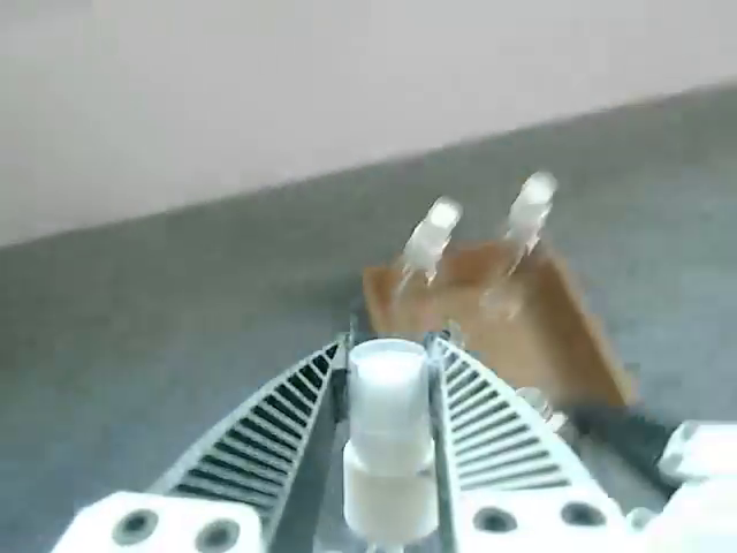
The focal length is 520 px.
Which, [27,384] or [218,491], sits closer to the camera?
[218,491]

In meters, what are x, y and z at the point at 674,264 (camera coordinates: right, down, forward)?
(0.267, -0.010, 0.457)

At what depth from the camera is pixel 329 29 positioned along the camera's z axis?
1.414ft

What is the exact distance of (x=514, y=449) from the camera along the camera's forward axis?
9.0 cm

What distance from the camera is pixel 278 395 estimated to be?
108mm

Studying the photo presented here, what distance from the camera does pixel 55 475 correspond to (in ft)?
1.184

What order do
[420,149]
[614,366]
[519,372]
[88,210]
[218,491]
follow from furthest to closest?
1. [420,149]
2. [88,210]
3. [519,372]
4. [614,366]
5. [218,491]

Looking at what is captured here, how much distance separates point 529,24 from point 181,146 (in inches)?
13.28

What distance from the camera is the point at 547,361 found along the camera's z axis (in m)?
0.405

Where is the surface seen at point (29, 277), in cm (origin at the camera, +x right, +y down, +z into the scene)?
(-30.4, 0.1, 46.8)

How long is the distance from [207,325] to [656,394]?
1.158 feet

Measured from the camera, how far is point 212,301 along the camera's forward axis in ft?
1.464

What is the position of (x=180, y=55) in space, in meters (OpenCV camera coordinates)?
(-0.149, -0.174, 0.413)

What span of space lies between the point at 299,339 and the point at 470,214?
203 mm

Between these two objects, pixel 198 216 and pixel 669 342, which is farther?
pixel 198 216

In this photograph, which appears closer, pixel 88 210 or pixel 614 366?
pixel 614 366

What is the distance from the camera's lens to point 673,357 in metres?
0.403

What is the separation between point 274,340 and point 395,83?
0.261 metres

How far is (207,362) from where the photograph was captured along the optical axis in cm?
41.1

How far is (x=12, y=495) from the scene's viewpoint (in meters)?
0.352

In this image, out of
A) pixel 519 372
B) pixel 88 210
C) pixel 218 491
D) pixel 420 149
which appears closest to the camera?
pixel 218 491

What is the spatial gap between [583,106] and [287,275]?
14.88 inches

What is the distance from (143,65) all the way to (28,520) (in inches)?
13.29
